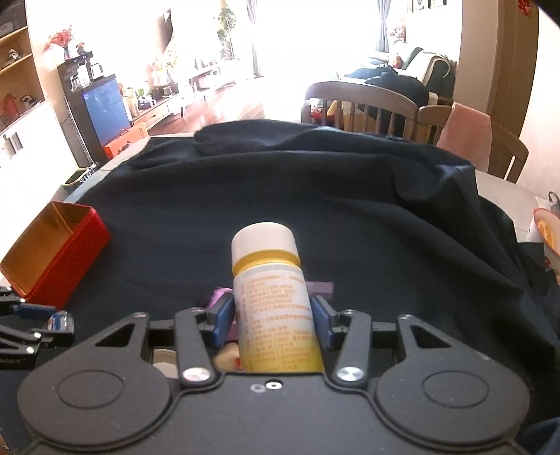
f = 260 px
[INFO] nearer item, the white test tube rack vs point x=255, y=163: No white test tube rack in this image
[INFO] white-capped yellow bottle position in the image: x=271, y=291
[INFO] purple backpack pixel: Not in the image
